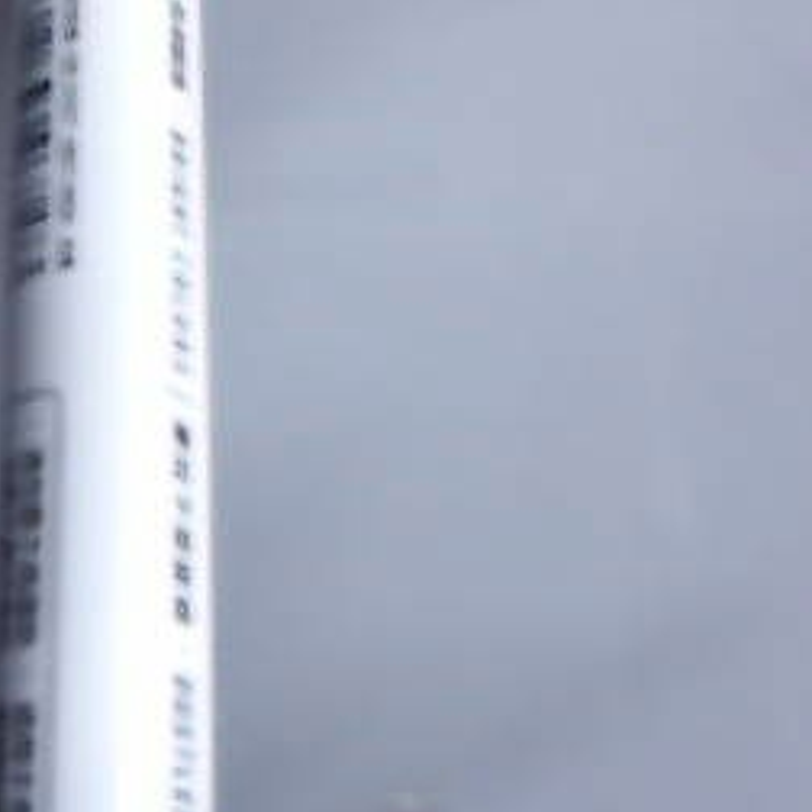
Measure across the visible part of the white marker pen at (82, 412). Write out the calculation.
Physical size ≈ 1.5 cm
Edges: (6, 411), (209, 414)
Size in the image = √((209 − 6)² + (414 − 411)²) = 203 px
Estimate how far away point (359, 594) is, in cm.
18.5
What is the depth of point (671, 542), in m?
0.178
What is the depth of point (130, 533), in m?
0.098
